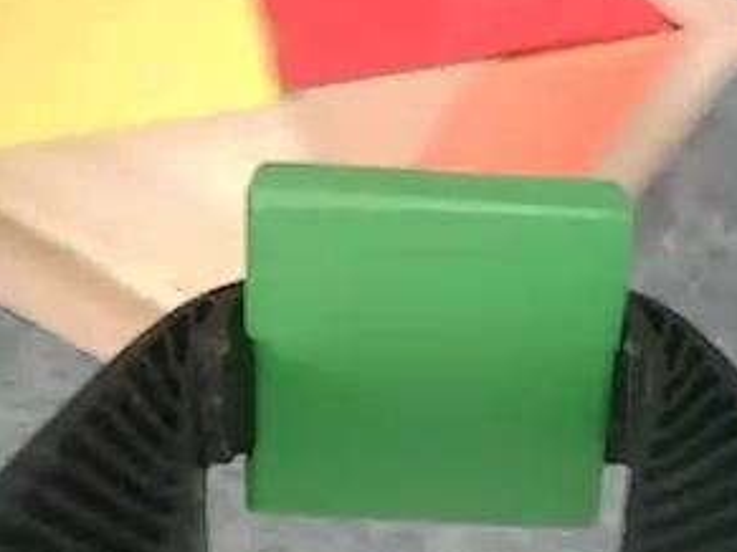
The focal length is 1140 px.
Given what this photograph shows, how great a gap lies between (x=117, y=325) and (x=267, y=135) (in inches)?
1.72

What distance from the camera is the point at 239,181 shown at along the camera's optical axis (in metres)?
0.209

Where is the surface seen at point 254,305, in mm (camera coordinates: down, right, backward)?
(3, -12, -124)

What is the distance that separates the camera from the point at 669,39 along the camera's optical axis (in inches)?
7.62

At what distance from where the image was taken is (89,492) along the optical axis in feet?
0.324

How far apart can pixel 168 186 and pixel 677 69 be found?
9.4 centimetres

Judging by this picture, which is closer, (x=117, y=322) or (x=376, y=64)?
(x=376, y=64)

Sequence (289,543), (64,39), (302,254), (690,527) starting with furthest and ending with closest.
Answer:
(289,543) > (64,39) > (302,254) > (690,527)

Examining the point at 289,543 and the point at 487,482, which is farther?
the point at 289,543

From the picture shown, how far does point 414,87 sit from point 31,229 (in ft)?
0.241

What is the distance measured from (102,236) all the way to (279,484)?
0.094 meters

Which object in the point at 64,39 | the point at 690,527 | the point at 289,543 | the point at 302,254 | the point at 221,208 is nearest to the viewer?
the point at 690,527

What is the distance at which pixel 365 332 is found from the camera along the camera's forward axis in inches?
4.88

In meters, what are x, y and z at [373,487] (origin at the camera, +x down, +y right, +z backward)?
(0.023, 0.001, -0.132)

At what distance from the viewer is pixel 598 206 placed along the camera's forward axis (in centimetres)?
11.7

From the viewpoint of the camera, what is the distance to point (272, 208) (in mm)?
119

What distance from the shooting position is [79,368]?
22.7 centimetres

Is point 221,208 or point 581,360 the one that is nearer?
point 581,360

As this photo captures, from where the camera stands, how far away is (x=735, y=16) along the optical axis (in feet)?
0.632

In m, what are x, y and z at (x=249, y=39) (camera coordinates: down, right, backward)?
(-0.040, -0.020, -0.190)

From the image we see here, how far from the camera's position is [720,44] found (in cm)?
19.4

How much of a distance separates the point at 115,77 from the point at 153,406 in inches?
3.77

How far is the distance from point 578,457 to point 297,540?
127 millimetres
